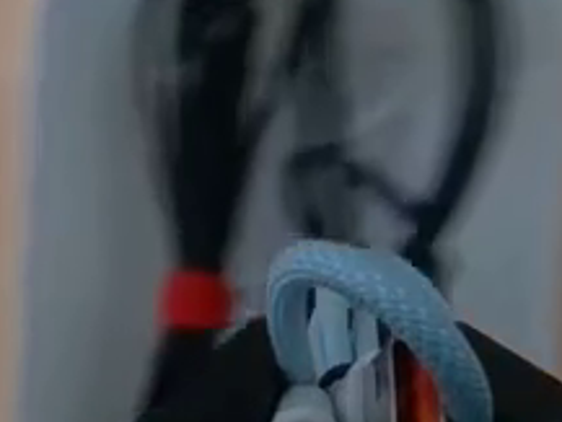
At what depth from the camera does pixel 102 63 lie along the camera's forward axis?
232 mm

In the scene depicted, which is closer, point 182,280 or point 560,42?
point 182,280

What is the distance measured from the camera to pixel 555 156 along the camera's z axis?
0.25 m

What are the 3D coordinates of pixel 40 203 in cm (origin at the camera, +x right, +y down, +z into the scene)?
(-6.3, -0.2, 22.0)

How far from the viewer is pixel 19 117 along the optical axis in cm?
31.7

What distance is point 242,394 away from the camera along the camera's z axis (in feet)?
0.27

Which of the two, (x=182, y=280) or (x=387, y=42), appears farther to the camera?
(x=387, y=42)

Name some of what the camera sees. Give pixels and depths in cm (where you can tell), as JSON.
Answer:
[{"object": "white bin", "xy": [81, 216], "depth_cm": 23.2}, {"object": "red tie", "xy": [198, 299]}]

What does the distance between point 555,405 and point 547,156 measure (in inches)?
7.16

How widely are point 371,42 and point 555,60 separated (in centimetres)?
5.6

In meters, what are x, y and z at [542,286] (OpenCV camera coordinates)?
(0.078, 0.022, 0.247)

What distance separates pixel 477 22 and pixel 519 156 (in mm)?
62

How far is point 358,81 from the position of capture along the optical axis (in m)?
0.26

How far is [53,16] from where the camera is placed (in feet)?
0.72

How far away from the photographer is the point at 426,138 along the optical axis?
25.5cm

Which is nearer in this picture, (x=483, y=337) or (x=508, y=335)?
(x=483, y=337)

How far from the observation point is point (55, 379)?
22.3 cm

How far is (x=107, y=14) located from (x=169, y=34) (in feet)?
0.06
